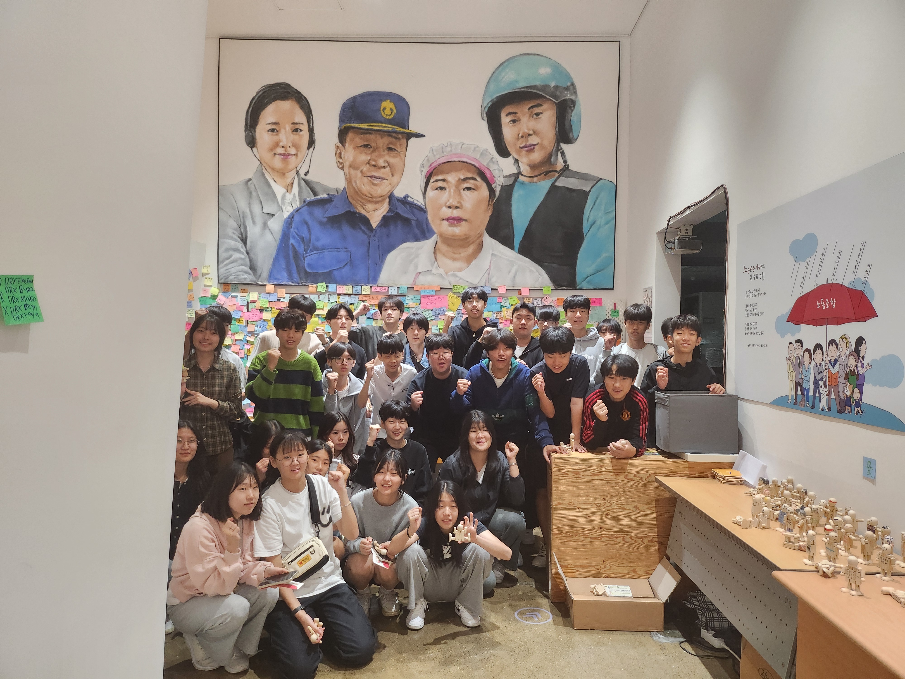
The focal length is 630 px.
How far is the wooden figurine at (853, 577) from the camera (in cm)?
190.0
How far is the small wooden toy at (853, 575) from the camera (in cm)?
190.0
